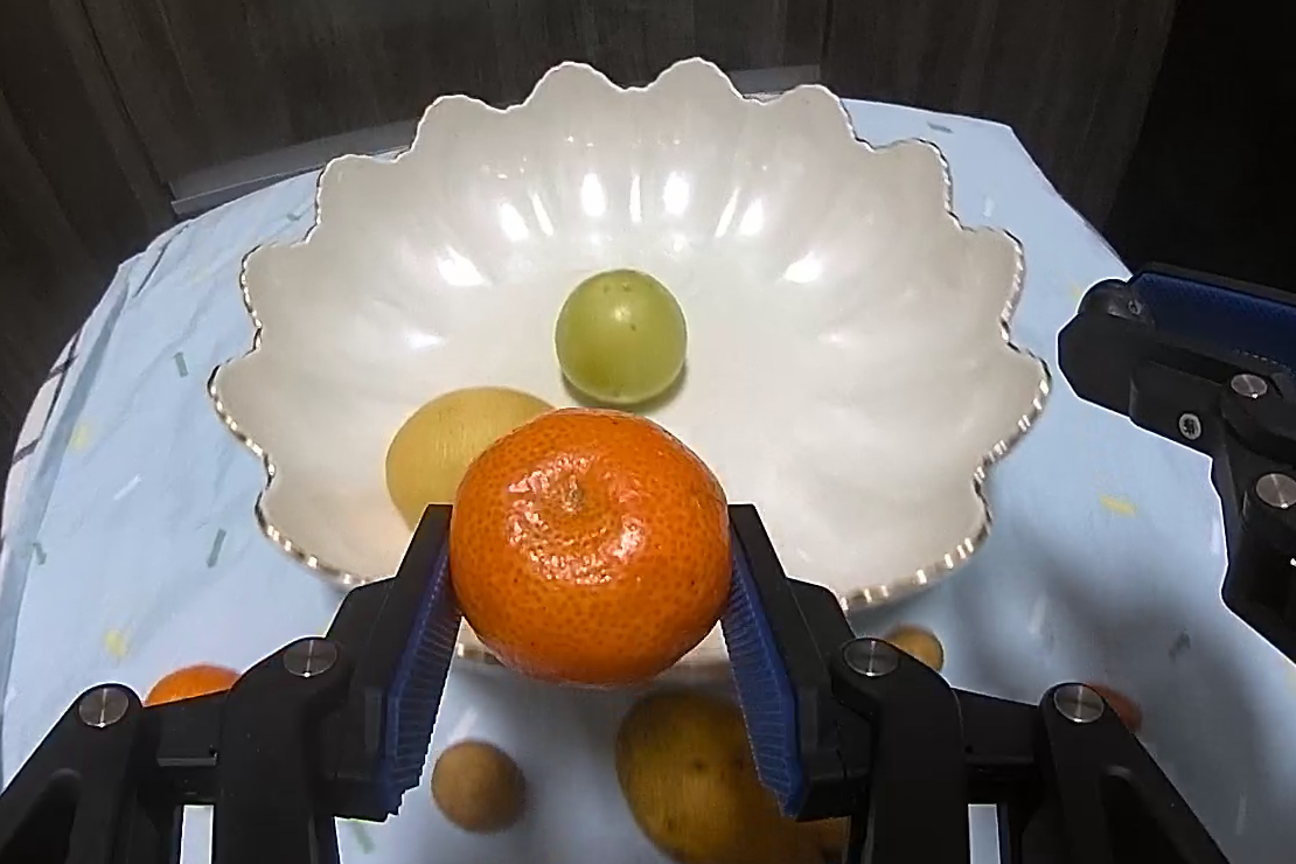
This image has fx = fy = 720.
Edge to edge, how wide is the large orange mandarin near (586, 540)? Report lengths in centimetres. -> 3.9
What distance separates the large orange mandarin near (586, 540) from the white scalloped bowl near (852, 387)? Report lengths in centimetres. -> 19.8
